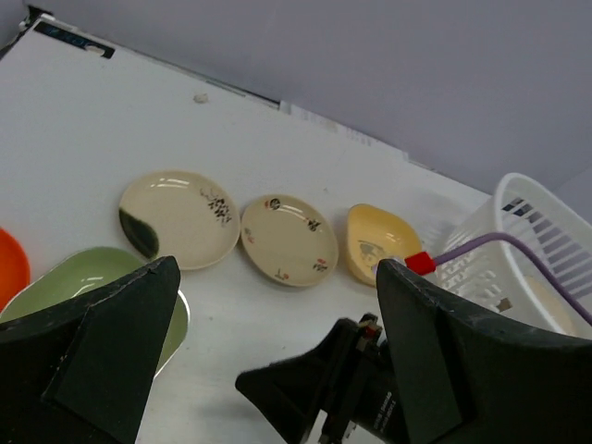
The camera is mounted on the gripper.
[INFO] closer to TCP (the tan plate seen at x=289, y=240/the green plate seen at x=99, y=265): The green plate
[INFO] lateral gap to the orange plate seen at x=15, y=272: 10.4 inches to the left
